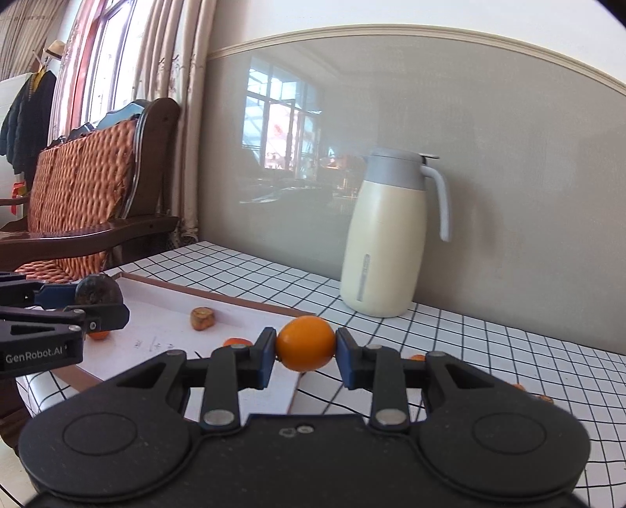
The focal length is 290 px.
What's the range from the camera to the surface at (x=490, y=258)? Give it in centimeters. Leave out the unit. 47.5
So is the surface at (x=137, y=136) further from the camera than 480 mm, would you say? Yes.
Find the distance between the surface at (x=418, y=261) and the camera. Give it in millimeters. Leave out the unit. 450
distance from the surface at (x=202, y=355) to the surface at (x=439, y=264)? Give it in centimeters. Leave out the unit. 45.0
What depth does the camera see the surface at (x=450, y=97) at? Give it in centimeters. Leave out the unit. 43.3
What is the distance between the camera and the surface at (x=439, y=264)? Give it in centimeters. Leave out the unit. 52.8
